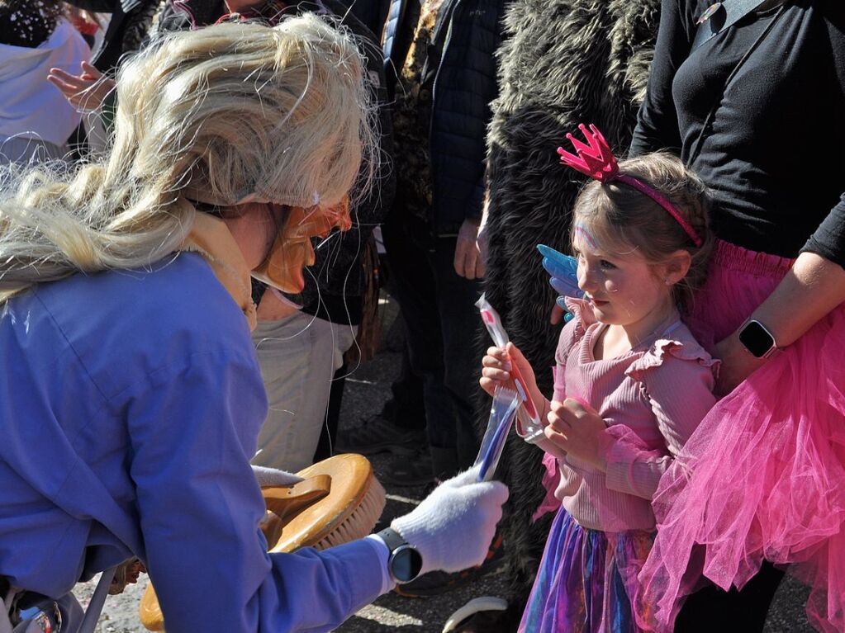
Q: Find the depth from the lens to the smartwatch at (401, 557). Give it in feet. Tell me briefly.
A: It's about 5.0ft away.
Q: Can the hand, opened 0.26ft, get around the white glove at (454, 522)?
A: no
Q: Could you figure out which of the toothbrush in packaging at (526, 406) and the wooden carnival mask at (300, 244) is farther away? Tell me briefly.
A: The toothbrush in packaging, I'd say.
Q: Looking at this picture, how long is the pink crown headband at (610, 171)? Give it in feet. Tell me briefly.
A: I make the pink crown headband at (610, 171) about 0.6ft.
